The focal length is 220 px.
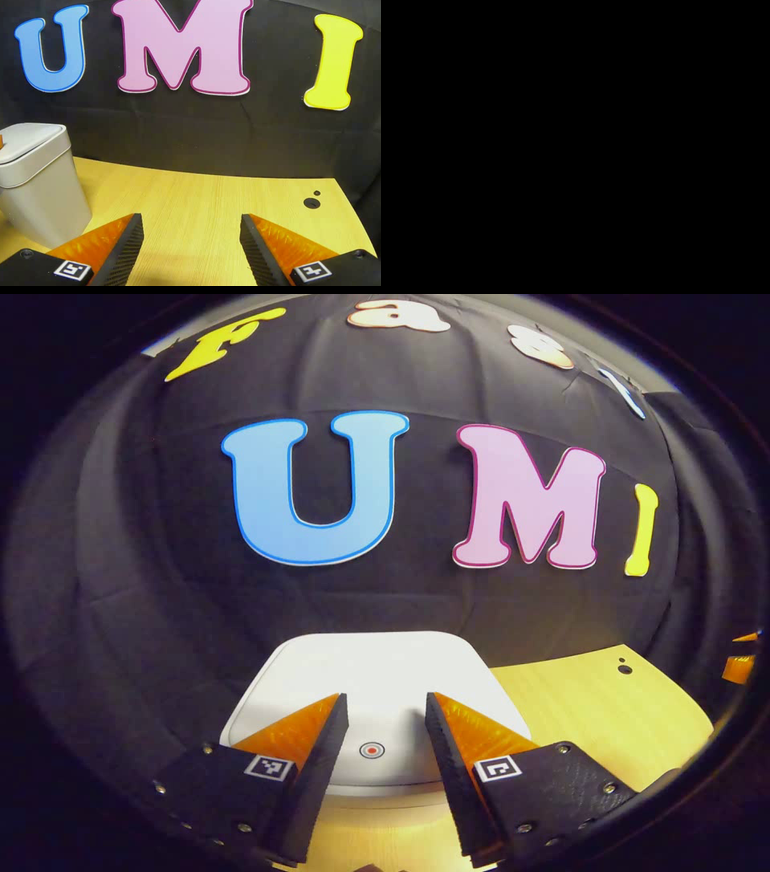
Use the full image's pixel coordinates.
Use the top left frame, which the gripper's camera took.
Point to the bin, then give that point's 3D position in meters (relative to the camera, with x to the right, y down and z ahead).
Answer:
[41,197], at (-0.276, 0.119, 0.308)

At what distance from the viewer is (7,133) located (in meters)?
0.335

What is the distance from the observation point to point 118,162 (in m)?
0.740

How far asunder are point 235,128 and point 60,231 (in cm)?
53.2

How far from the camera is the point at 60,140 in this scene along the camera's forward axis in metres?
0.358

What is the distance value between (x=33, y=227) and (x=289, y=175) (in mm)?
737

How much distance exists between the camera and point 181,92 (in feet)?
1.749

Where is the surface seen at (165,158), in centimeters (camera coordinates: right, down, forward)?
(-7.9, 5.6, 67.9)

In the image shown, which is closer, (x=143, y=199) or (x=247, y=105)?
(x=247, y=105)

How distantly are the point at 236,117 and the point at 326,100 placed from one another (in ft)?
0.861

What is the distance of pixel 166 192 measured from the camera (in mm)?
627

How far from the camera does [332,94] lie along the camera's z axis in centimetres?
46.4

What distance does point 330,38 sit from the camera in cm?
38.0

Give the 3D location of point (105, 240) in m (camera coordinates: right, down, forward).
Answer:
(-0.050, 0.066, 0.105)

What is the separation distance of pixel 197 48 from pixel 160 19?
127 millimetres

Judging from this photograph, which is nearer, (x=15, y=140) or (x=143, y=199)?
(x=15, y=140)

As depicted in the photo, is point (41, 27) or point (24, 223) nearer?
point (24, 223)

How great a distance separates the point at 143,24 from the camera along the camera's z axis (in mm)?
437
